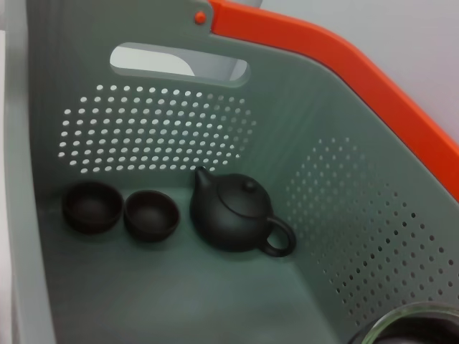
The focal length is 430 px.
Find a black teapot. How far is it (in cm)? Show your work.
Location: (232, 214)
Edge pixels: (190, 205), (279, 218)
Apparent size = √((279 − 190)² + (218 − 205)²) = 90 px
Real size ≈ 8.4 cm
Distance from the camera = focal length × real size / apparent size = 430 × 8.4 / 90 = 40.1 cm
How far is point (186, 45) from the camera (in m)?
0.32
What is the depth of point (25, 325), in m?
0.15
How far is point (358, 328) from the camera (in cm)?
35.7
